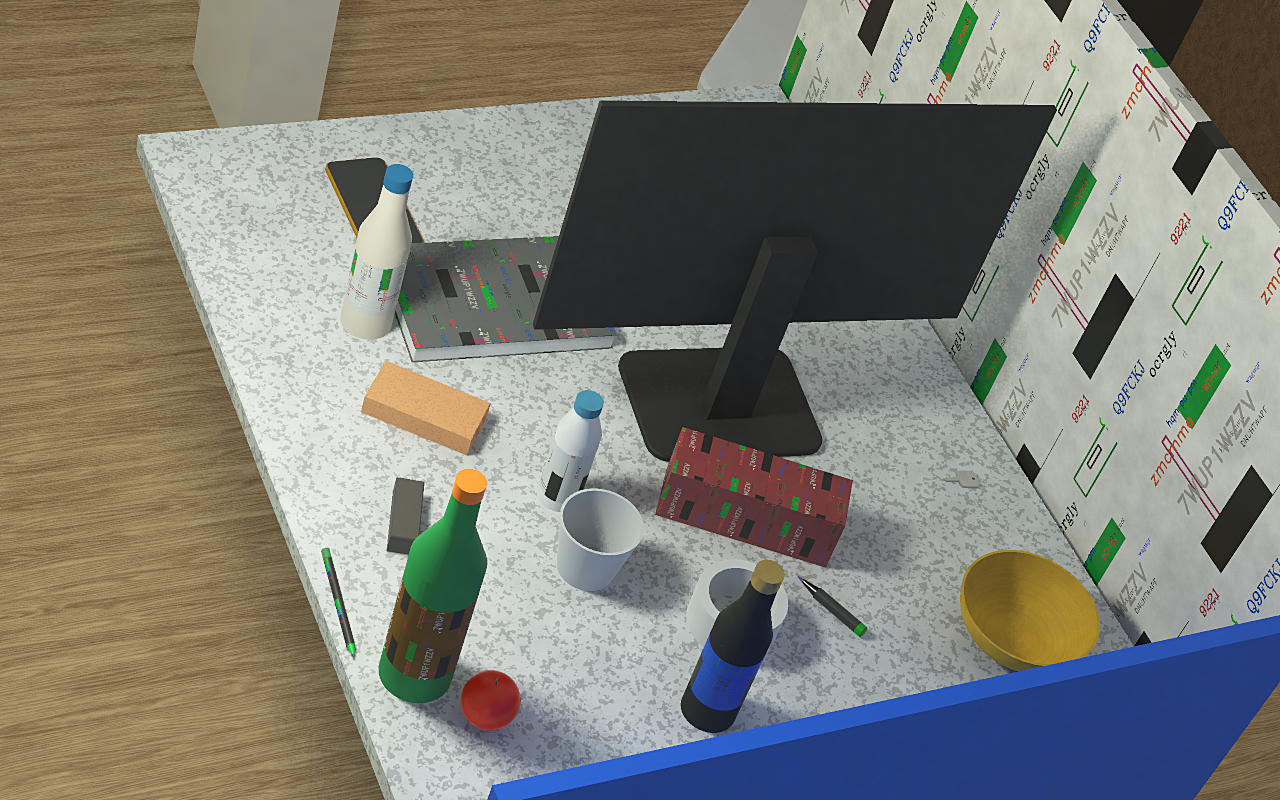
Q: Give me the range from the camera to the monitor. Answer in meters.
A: 2.55 metres
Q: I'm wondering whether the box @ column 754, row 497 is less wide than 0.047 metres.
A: no
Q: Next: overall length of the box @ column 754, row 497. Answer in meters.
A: 0.21 metres
